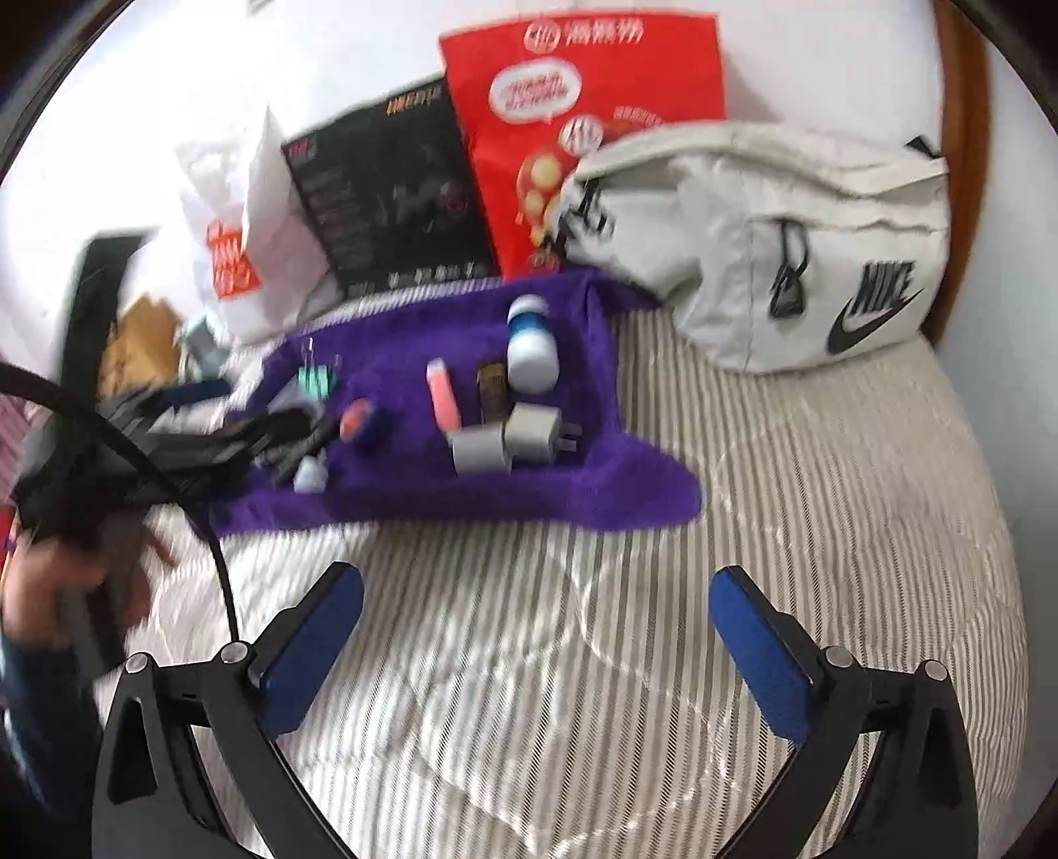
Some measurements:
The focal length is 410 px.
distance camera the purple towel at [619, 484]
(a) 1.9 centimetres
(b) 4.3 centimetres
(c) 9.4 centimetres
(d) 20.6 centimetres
(d) 20.6 centimetres
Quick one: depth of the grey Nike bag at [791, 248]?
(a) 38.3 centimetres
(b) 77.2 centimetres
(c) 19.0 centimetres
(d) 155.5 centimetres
(c) 19.0 centimetres
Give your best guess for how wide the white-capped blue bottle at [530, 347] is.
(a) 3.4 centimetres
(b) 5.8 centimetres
(a) 3.4 centimetres
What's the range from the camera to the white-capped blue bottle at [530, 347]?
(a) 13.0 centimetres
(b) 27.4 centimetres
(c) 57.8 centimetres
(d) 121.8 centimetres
(b) 27.4 centimetres
